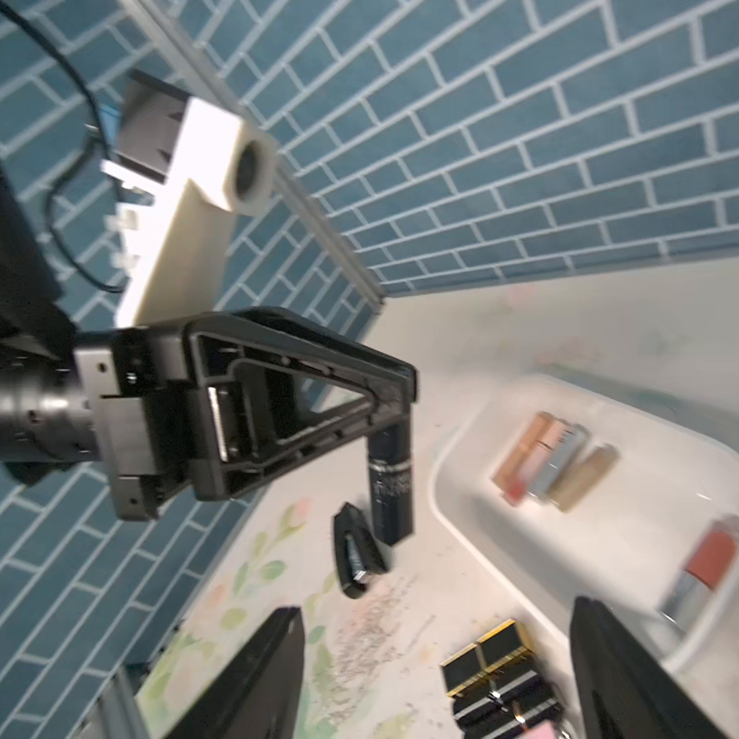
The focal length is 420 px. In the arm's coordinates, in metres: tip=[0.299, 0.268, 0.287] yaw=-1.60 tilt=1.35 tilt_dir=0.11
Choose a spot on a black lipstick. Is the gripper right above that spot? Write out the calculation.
Black lipstick: at (391, 486)
Going straight down, the gripper lands: below the picture
Offset right in the picture ≈ -0.045 m
Offset up in the picture ≈ 0.075 m
Picture right, in the arm's axes = (cos(yaw), sin(yaw)) = (cos(-1.60), sin(-1.60)) = (-0.029, -1.000)
Picture up, in the arm's axes = (-sin(yaw), cos(yaw)) = (1.000, -0.029)
Move = offset right × picture right + offset up × picture up = -0.045 × (-0.029, -1.000) + 0.075 × (1.000, -0.029) = (0.076, 0.043) m
New position = tip + move = (0.299, 0.268) + (0.076, 0.043) = (0.375, 0.311) m
Distance to move = √(0.076² + 0.043²) = 0.087 m
Lined up (within 0.02 m)? 0.087 ≥ 0.02, so no
